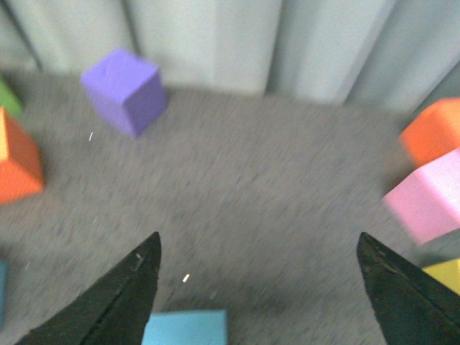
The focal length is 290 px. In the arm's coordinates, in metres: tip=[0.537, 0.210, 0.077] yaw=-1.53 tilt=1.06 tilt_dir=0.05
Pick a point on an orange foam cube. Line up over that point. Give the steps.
Orange foam cube: at (21, 175)
Going straight down, the gripper lands at: (237, 303)
Offset right in the picture ≈ -0.208 m
Offset up in the picture ≈ 0.104 m
Picture right, in the arm's axes = (cos(yaw), sin(yaw)) = (cos(-1.53), sin(-1.53)) = (0.041, -0.999)
Picture up, in the arm's axes = (-sin(yaw), cos(yaw)) = (0.999, 0.041)
Move = offset right × picture right + offset up × picture up = -0.208 × (0.041, -0.999) + 0.104 × (0.999, 0.041) = (0.095, 0.212) m
New position = tip + move = (0.537, 0.210) + (0.095, 0.212) = (0.632, 0.422) m
Length of the move = √(0.095² + 0.212²) = 0.232 m
Already lined up (within 0.02 m)? 0.232 ≥ 0.02, so no
